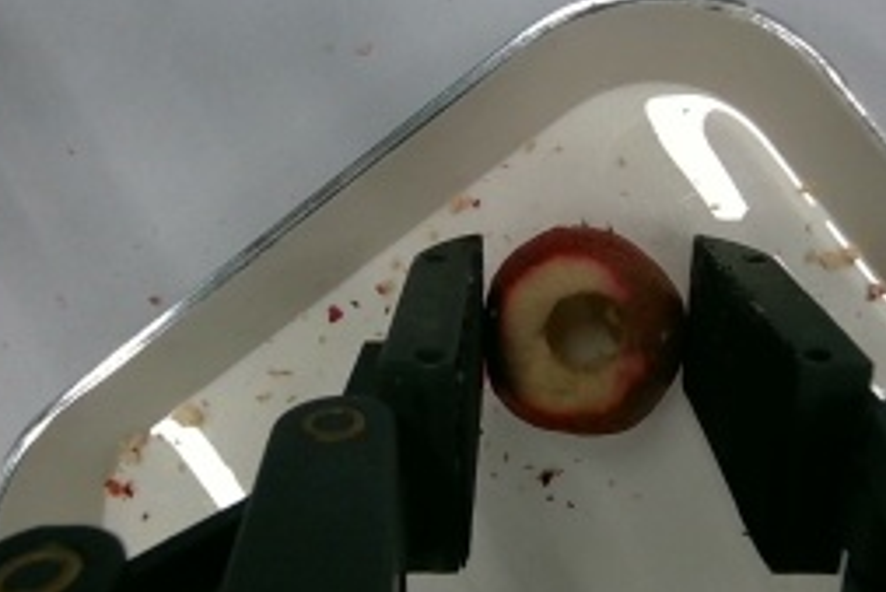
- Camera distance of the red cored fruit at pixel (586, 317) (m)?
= 0.087
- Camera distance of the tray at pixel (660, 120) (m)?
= 0.120
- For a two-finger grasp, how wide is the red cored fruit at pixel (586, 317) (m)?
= 0.022
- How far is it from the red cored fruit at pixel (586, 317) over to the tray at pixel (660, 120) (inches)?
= 1.8
